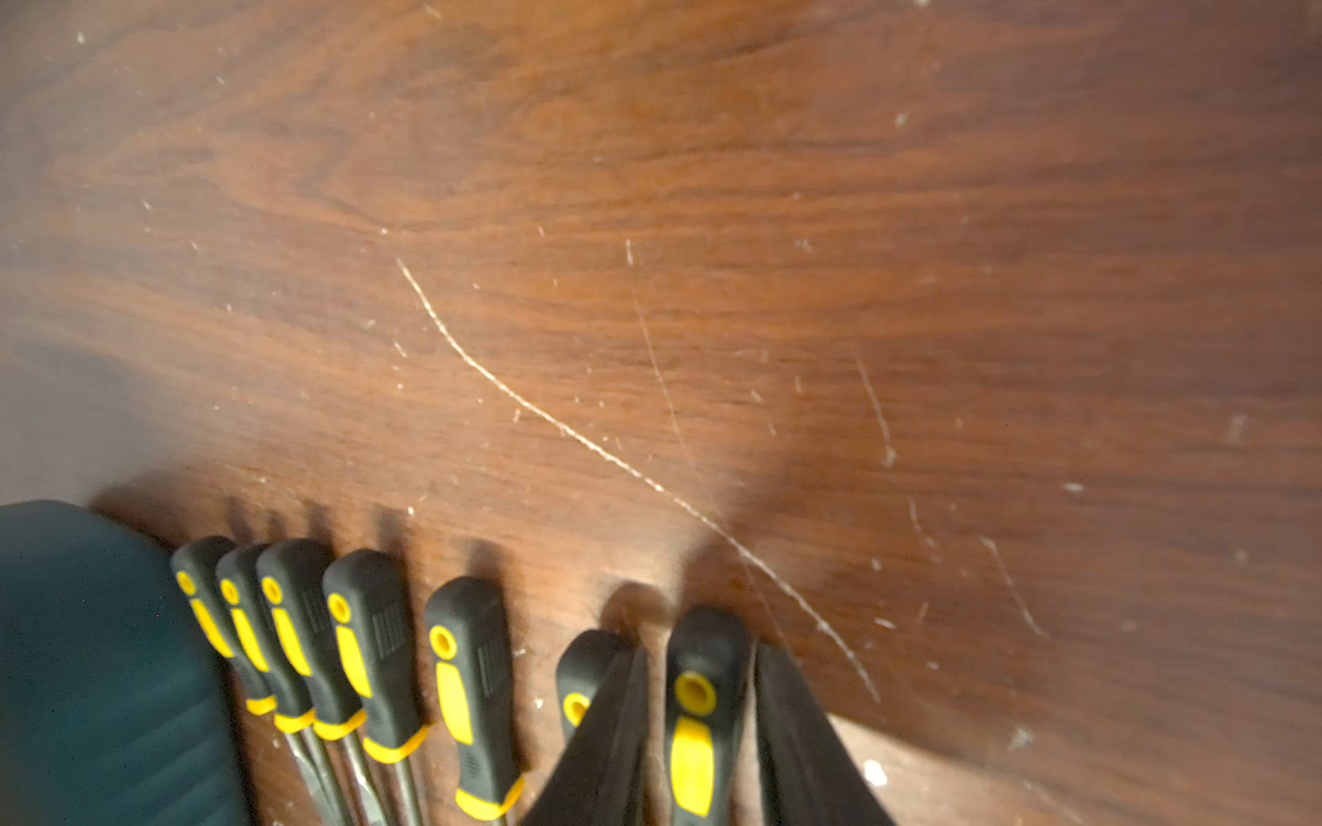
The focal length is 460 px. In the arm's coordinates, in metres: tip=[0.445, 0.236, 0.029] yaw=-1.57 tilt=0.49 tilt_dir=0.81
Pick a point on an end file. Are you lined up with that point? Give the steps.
End file: at (697, 714)
Going straight down, the gripper lands at: (701, 684)
Offset right in the image: about 0.001 m
Offset up in the image: about -0.003 m
Image right, in the arm's axes = (cos(yaw), sin(yaw)) = (cos(-1.57), sin(-1.57)) = (0.001, -1.000)
Image up, in the arm's axes = (-sin(yaw), cos(yaw)) = (1.000, 0.001)
Move = offset right * image right + offset up * image up = 0.001 * (0.001, -1.000) + (-0.003) * (1.000, 0.001) = (-0.003, -0.001) m
Target = tip + move = (0.445, 0.236) + (-0.003, -0.001) = (0.442, 0.235) m
Length of the move = sqrt((-0.003)^2 + (-0.001)^2) = 0.003 m
Lined up (within 0.02 m)? 0.003 < 0.02, so yes
